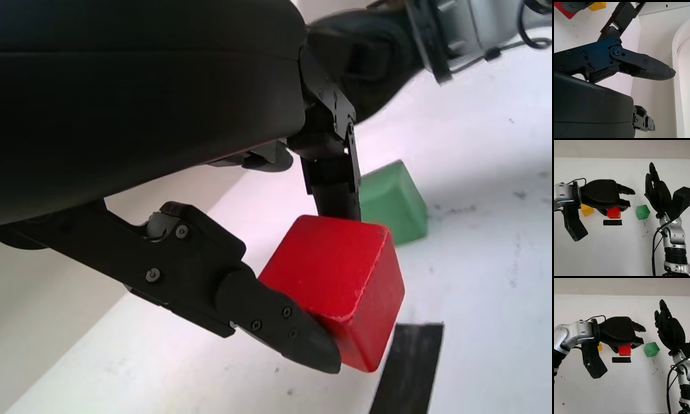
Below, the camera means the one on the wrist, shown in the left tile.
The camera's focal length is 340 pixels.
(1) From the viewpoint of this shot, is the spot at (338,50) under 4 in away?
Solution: no
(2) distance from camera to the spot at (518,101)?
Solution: Somewhere near 33.9 cm.
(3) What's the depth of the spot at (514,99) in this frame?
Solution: 34.9 cm from the camera.
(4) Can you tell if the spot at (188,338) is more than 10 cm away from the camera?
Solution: yes
